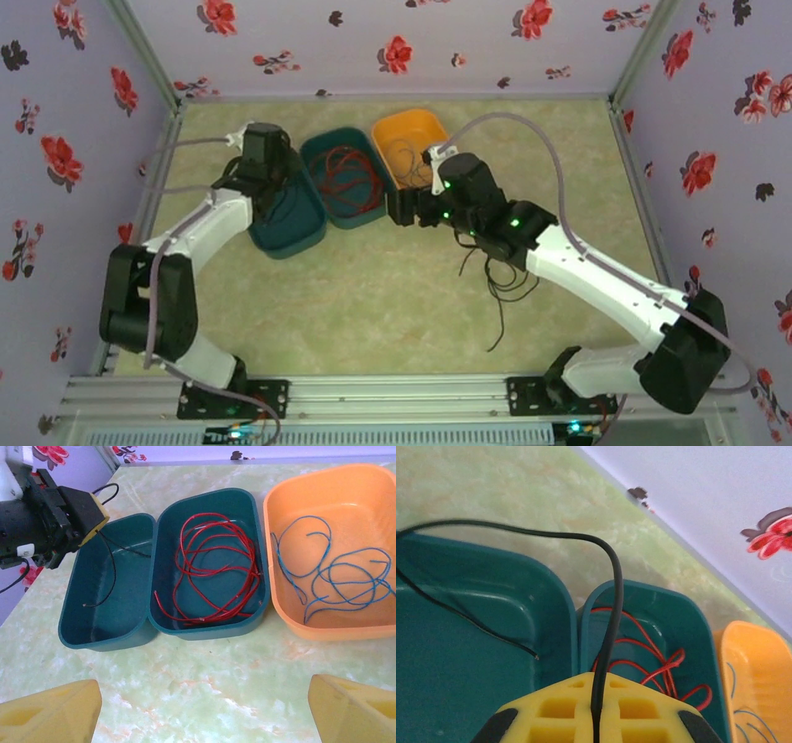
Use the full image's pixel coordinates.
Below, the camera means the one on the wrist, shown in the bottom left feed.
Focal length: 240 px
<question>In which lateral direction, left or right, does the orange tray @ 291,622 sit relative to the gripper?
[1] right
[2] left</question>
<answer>[1] right</answer>
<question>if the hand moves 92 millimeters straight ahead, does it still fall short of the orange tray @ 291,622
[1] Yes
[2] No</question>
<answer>[1] Yes</answer>
